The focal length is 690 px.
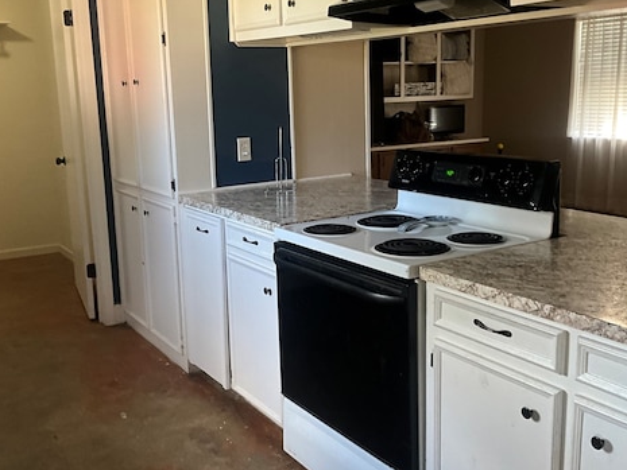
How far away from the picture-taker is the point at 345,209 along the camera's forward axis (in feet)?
9.21

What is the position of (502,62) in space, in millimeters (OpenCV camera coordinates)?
(1809, -1655, 6561)

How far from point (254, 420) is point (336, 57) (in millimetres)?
1893

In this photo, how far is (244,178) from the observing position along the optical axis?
3.47 meters

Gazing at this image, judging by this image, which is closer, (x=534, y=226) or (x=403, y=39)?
(x=534, y=226)

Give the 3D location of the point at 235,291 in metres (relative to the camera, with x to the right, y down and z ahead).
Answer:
(-0.33, 0.24, 2.94)

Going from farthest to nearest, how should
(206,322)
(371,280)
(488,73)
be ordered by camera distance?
(488,73)
(206,322)
(371,280)

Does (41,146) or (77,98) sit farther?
(41,146)

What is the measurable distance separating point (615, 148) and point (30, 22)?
17.5ft

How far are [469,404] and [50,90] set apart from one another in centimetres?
501

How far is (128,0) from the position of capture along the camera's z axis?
3586 millimetres

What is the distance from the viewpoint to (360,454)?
2246 mm

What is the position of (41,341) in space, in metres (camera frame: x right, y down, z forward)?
(-1.59, 0.62, 4.01)

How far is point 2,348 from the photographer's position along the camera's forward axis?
3923mm

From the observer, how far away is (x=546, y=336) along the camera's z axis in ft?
5.26

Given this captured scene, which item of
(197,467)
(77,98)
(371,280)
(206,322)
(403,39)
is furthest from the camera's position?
(403,39)

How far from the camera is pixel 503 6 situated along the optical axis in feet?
6.98

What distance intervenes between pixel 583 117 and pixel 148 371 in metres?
4.93

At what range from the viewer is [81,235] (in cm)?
436

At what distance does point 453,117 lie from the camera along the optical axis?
547 centimetres

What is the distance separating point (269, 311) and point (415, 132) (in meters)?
2.69

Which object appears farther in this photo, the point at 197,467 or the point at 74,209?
the point at 74,209

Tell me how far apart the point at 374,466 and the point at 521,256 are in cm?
82
